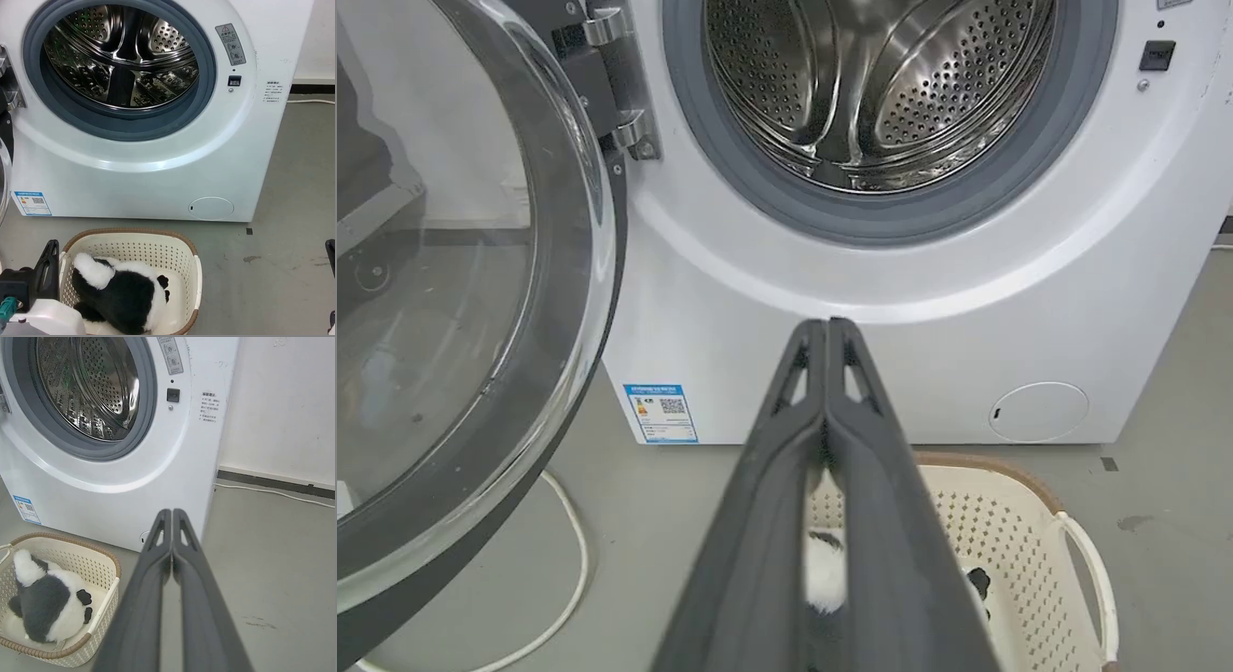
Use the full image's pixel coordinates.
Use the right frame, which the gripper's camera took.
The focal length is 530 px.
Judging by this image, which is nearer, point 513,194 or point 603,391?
point 513,194

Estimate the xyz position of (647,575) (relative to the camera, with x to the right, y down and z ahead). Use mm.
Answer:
(-150, 260, 602)

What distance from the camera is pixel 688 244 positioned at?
50.0cm

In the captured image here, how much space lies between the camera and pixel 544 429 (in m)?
0.306

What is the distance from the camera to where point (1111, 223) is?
427 mm

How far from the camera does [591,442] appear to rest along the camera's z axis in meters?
0.750

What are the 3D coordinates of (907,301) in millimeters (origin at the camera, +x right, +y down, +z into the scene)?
(123, -35, 522)

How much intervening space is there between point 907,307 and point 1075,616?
298mm

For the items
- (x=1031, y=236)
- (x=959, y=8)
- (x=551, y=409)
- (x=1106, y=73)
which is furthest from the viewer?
(x=959, y=8)

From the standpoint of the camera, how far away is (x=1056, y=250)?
0.463 meters

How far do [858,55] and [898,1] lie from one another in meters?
0.085

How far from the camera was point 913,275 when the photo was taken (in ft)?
1.648

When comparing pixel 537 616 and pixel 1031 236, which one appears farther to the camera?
pixel 537 616

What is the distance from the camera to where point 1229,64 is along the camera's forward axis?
0.330 meters

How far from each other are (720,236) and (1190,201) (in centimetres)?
41.6

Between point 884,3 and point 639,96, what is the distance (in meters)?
0.428

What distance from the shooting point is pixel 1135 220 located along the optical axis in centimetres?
42.0

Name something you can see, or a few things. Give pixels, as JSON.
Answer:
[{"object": "door", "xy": [359, 286]}]
